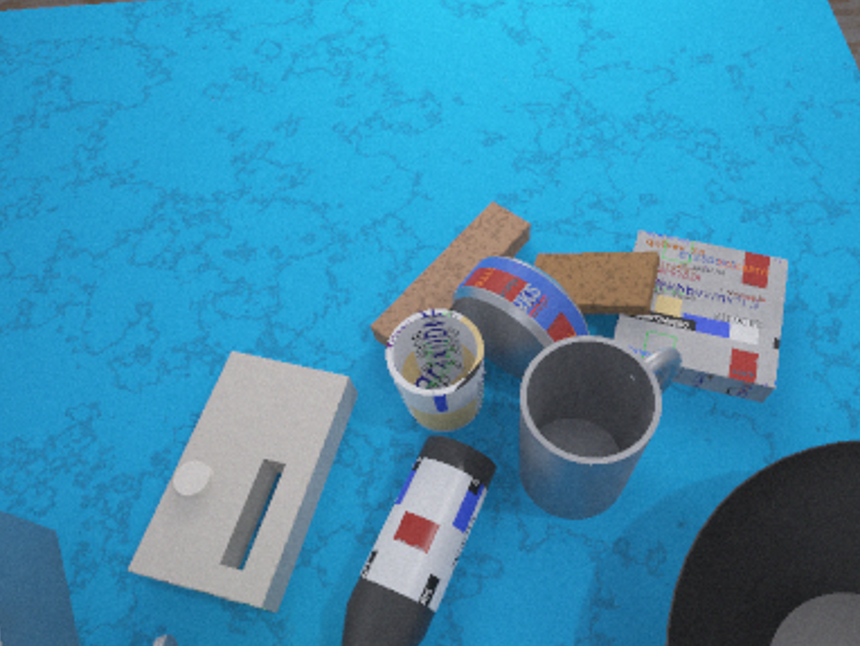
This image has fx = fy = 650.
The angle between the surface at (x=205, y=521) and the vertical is 90°.
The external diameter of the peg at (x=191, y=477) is 0.021 meters.
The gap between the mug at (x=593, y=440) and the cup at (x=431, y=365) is 0.033 meters.
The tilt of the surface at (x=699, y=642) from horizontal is 46°.
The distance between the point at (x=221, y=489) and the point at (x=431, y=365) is 0.149 meters.
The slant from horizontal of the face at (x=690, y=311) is 0°.
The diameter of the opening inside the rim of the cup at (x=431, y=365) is 0.049 meters.
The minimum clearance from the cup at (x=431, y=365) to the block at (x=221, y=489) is 0.031 meters.
